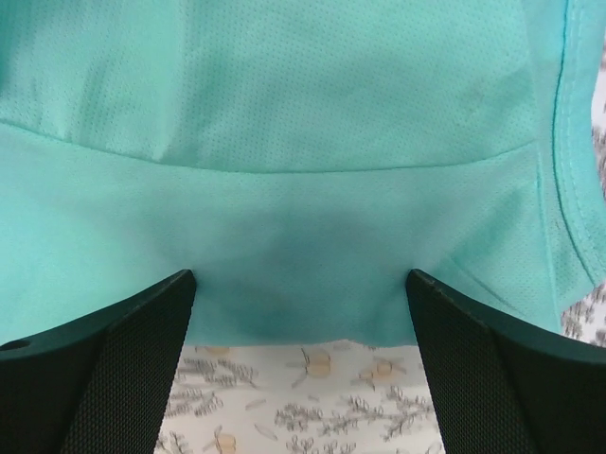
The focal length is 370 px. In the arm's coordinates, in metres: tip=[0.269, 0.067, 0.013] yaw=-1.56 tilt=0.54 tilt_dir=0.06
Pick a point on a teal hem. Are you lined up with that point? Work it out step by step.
Teal hem: pixel (303, 236)
Spot straight below the gripper: (300, 277)
Error right in the image: about 0.001 m
Error up in the image: about 0.018 m
Image right, in the arm's axes = (cos(yaw), sin(yaw)) = (cos(-1.56), sin(-1.56)) = (0.011, -1.000)
Image up, in the arm's axes = (-sin(yaw), cos(yaw)) = (1.000, 0.011)
Move = error right * image right + error up * image up = 0.001 * (0.011, -1.000) + 0.018 * (1.000, 0.011) = (0.018, -0.001) m
New position = tip + move = (0.269, 0.067) + (0.018, -0.001) = (0.287, 0.066) m
Distance to move = sqrt(0.018^2 + (-0.001)^2) = 0.018 m
Lined up (within 0.02 m)? 0.018 < 0.02, so yes
